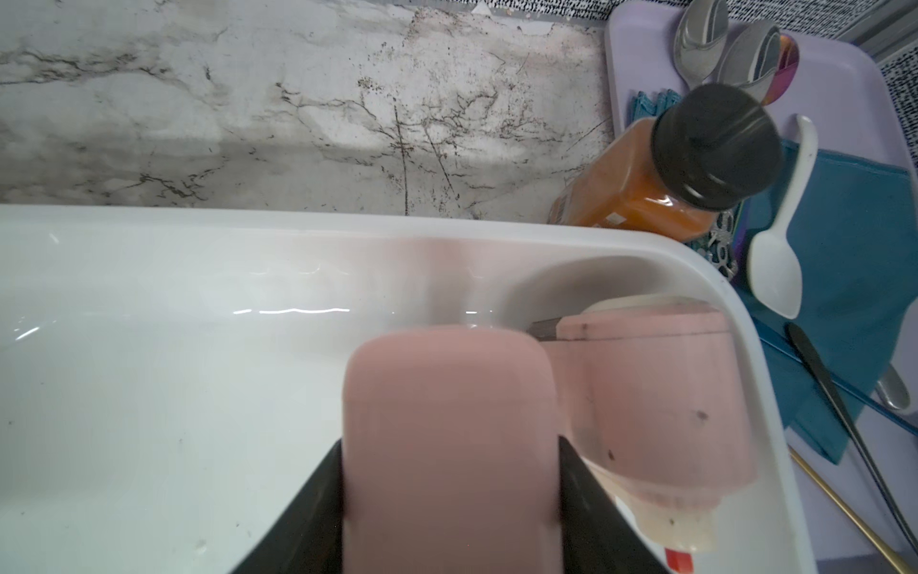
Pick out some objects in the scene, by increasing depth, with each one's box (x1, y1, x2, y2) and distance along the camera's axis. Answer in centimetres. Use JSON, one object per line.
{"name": "orange spice jar", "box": [548, 84, 782, 242], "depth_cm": 12.0}
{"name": "white plastic bin", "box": [0, 206, 815, 574], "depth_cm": 16.2}
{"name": "black stirring stick", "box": [786, 322, 918, 554], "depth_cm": 21.1}
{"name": "blue stick", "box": [752, 318, 918, 437], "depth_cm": 21.6}
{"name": "white plastic spoon", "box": [747, 114, 818, 319], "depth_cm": 22.1}
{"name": "teal cloth napkin", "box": [628, 89, 681, 125], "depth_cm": 24.2}
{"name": "metal spoon", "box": [717, 20, 781, 102], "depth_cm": 25.0}
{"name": "metal spoon", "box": [673, 0, 729, 90], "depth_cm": 25.1}
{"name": "metal spoon", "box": [762, 34, 800, 106], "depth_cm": 26.2}

